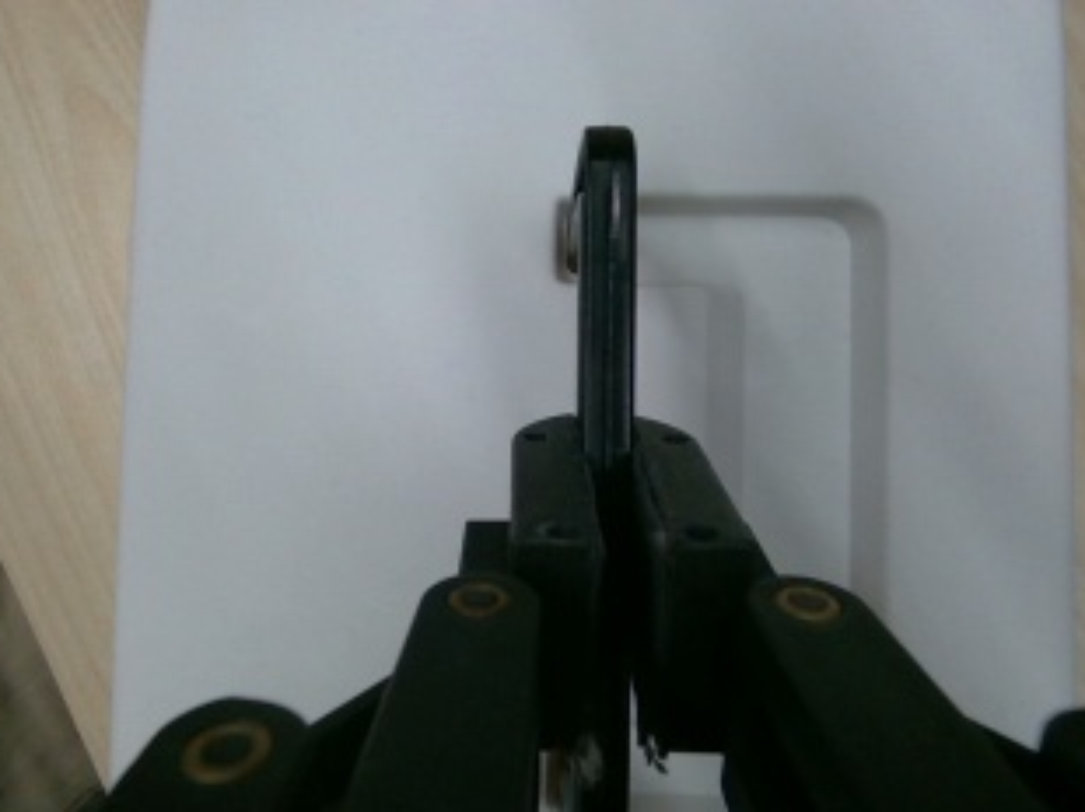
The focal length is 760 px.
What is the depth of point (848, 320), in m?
0.180
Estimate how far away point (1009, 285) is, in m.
0.178
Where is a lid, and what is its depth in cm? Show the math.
Pixel: (358, 351)
Edges: (127, 390), (1065, 390)
Size in the image = 1065 - 127 = 938 px
True size ~ 22.5 cm
Distance = focal length * true size / size in the image = 760 * 22.5 / 938 = 18.2 cm
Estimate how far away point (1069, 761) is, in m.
0.055
